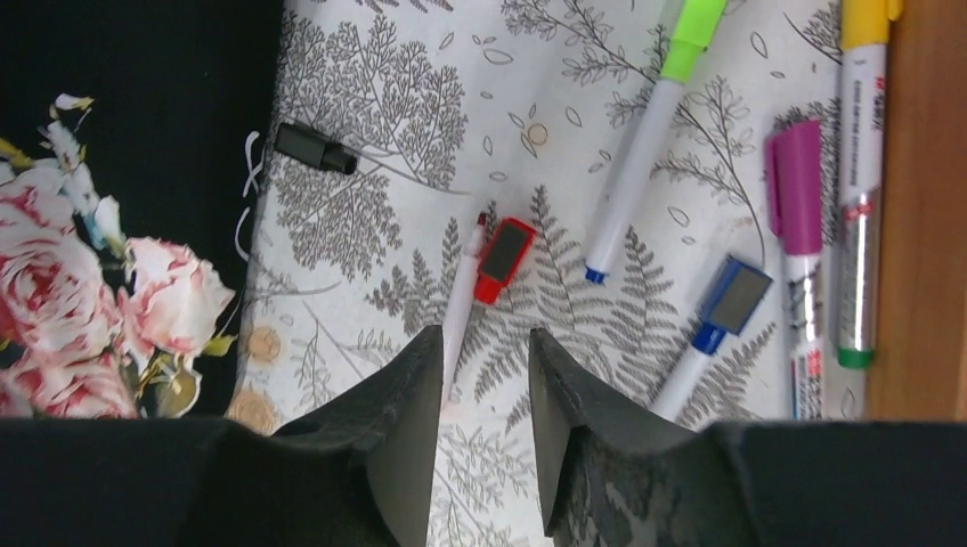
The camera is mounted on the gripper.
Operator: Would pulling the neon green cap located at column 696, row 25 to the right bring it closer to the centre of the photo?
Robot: no
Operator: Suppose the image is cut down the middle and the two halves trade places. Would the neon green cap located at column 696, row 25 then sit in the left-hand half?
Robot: yes
